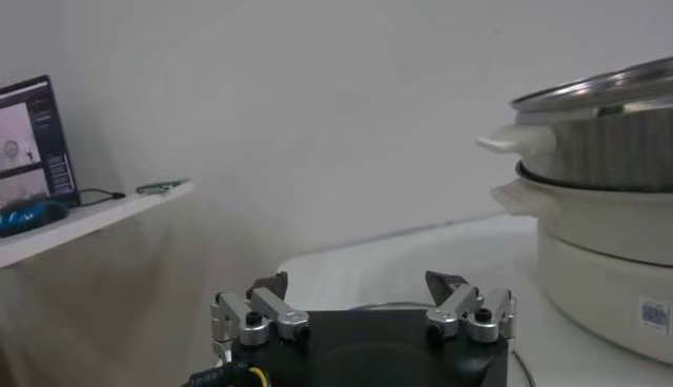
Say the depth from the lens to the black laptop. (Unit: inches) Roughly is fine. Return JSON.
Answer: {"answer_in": 26}
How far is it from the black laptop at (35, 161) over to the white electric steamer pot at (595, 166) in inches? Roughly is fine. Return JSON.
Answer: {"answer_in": 35}
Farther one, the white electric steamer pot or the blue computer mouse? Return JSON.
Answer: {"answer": "blue computer mouse"}
